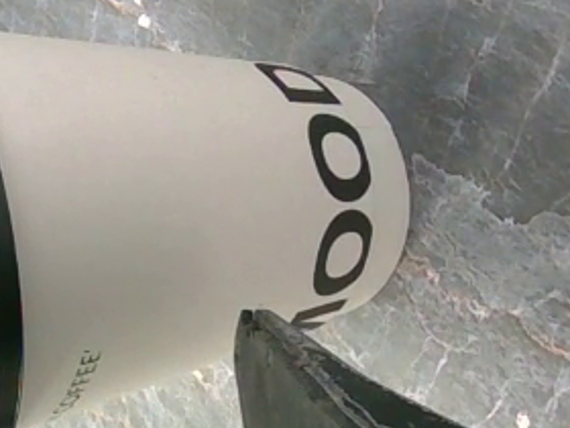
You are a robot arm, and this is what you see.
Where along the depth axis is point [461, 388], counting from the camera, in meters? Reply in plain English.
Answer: Seen from the camera, point [461, 388] lies at a depth of 0.205 m.
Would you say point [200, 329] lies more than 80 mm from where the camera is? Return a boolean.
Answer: True
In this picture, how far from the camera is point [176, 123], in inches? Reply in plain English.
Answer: The distance between the lens and point [176, 123] is 6.3 in.
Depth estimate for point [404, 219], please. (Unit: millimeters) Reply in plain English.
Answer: The camera sees point [404, 219] at a depth of 207 mm.
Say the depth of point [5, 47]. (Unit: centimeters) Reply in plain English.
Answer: In this image, the depth of point [5, 47] is roughly 14.6 cm.
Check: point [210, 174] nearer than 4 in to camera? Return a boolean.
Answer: False
